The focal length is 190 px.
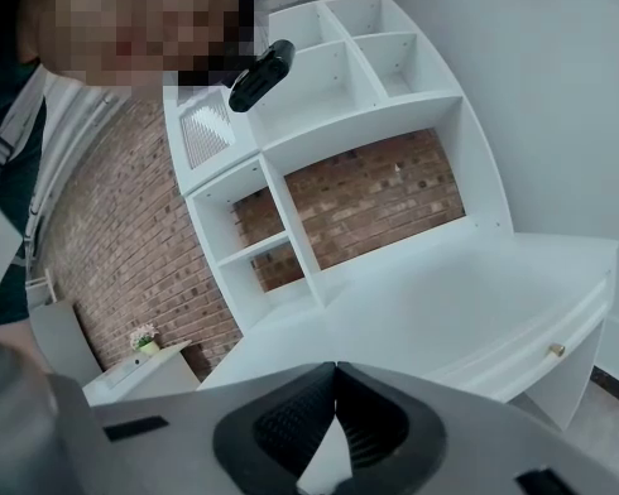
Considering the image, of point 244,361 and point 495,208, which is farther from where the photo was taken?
point 495,208

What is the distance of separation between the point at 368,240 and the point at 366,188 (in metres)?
0.224

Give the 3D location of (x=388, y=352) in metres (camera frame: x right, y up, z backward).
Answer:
(0.123, -0.169, -0.259)

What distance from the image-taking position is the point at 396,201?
0.768 metres

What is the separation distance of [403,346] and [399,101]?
0.644m

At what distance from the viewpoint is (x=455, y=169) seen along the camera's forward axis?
0.625m

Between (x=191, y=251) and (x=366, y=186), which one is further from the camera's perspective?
(x=191, y=251)

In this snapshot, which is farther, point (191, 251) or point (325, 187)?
point (191, 251)

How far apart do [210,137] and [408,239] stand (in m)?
0.779

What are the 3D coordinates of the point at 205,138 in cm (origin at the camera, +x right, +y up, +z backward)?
(-33.7, 34.9, -55.4)

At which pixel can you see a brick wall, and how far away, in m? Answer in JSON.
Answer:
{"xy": [364, 198], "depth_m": 0.789}

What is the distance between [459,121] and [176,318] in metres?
1.617

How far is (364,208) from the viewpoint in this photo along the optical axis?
79.1cm

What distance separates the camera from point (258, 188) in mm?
750

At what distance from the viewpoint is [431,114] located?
21.26 inches

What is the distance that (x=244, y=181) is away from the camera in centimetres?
63.6

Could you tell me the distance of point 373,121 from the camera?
54.4cm

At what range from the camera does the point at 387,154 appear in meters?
0.762

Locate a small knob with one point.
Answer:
(553, 350)
